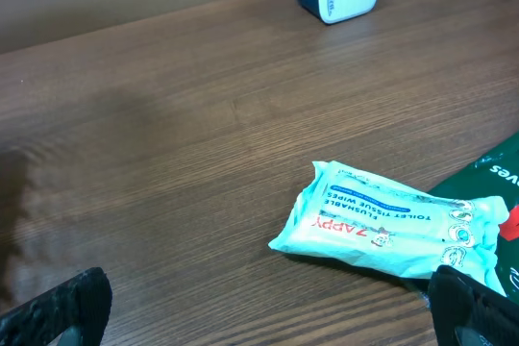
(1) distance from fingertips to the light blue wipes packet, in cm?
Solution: 10.4 cm
